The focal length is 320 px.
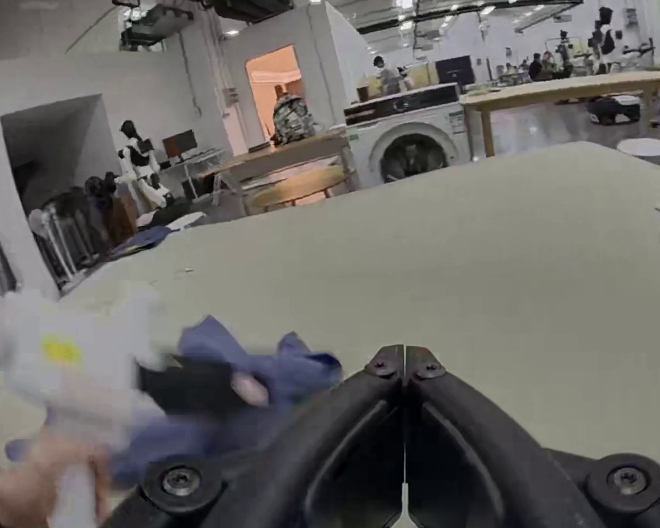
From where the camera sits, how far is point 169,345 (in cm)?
58.4

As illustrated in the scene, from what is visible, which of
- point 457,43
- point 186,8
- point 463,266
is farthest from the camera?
point 457,43

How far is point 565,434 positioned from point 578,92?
1.67 m

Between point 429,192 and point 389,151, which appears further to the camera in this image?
point 389,151

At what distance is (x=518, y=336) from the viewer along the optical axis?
1.139ft

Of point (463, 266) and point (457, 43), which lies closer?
point (463, 266)

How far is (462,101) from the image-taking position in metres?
1.34

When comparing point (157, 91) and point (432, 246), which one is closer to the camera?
point (432, 246)

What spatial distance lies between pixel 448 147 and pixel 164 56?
6.47m

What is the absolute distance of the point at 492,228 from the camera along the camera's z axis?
584 mm

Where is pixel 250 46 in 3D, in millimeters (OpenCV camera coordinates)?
(-1907, -4391, 5648)

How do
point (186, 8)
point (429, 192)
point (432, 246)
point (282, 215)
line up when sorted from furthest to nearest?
point (186, 8), point (282, 215), point (429, 192), point (432, 246)

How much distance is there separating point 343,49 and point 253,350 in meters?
7.14

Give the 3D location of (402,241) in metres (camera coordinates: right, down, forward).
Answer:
(0.152, -0.045, 0.665)

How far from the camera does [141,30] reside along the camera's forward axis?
4.23 m

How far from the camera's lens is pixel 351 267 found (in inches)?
25.38

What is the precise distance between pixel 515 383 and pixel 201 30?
717.8 cm

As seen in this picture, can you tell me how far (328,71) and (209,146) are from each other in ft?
9.42

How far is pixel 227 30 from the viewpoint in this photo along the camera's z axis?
18.430 ft

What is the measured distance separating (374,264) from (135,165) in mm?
4059

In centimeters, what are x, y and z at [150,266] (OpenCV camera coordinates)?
(-61.7, 3.1, 102.2)

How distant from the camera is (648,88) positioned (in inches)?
36.85

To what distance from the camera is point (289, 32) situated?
5.37 metres
